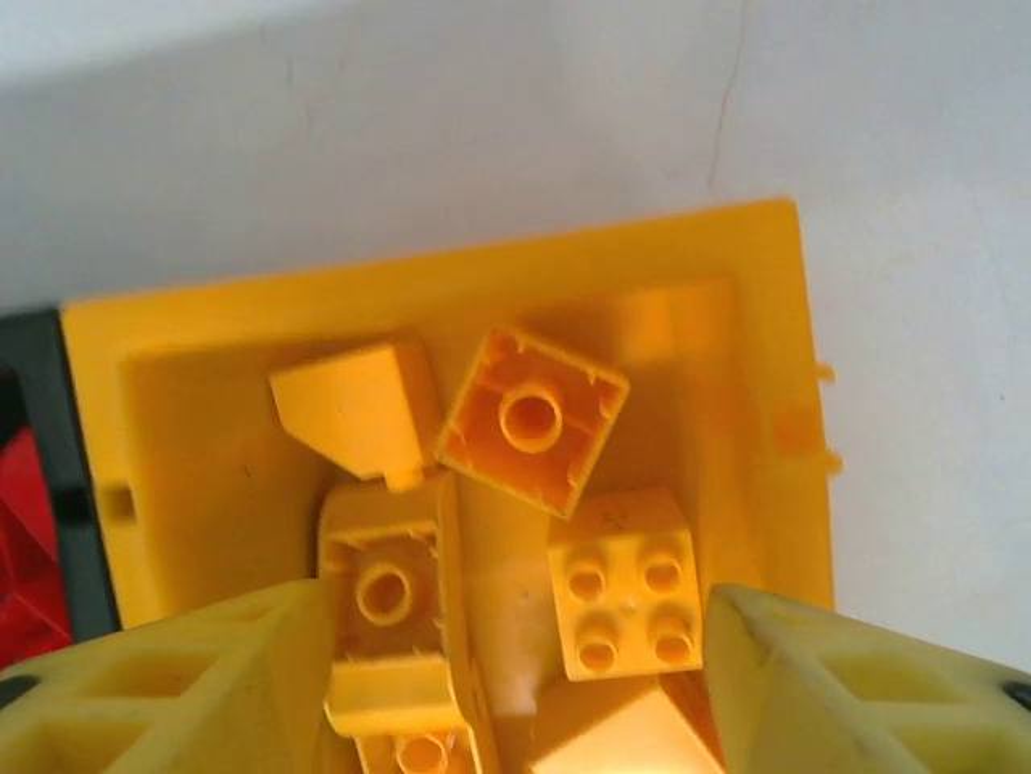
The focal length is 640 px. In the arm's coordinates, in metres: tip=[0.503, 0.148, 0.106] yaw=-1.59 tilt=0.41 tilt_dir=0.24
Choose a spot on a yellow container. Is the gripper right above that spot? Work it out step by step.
Yellow container: at (757, 339)
Going straight down, the gripper lands at: (543, 521)
Gap right in the picture ≈ 0.035 m
Gap up in the picture ≈ 0.041 m
Picture right, in the arm's axes = (cos(yaw), sin(yaw)) = (cos(-1.59), sin(-1.59)) = (-0.019, -1.000)
Picture up, in the arm's axes = (-sin(yaw), cos(yaw)) = (1.000, -0.019)
Move = gap right × picture right + gap up × picture up = 0.035 × (-0.019, -1.000) + 0.041 × (1.000, -0.019) = (0.040, -0.036) m
Goal = tip + move = (0.503, 0.148) + (0.040, -0.036) = (0.543, 0.112) m
Distance to move = √(0.040² + (-0.036)²) = 0.054 m
Lined up (within 0.02 m)? 0.054 ≥ 0.02, so no
